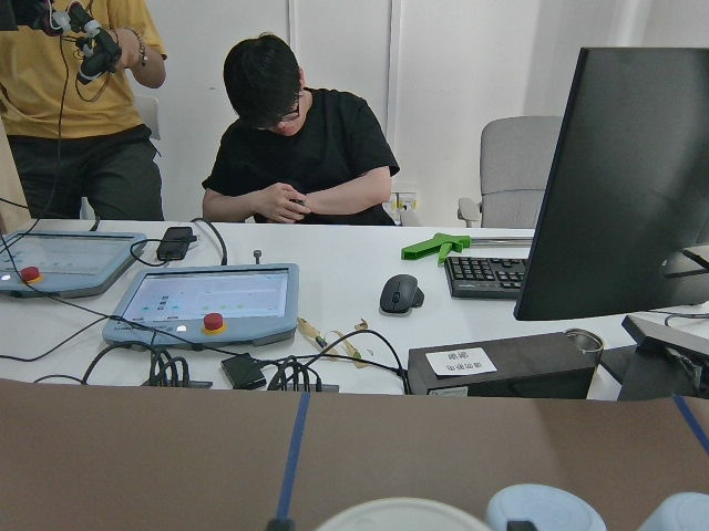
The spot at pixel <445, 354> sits 26.7in from the camera.
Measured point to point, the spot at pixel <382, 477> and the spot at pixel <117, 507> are 9.0in apart.
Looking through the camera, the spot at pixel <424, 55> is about 86.3in away.
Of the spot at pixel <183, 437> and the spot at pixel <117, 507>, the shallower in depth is the spot at pixel <117, 507>.
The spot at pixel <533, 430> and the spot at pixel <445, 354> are 7.1in apart.
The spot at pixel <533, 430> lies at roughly 20.2in from the camera.
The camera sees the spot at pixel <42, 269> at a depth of 37.7in.
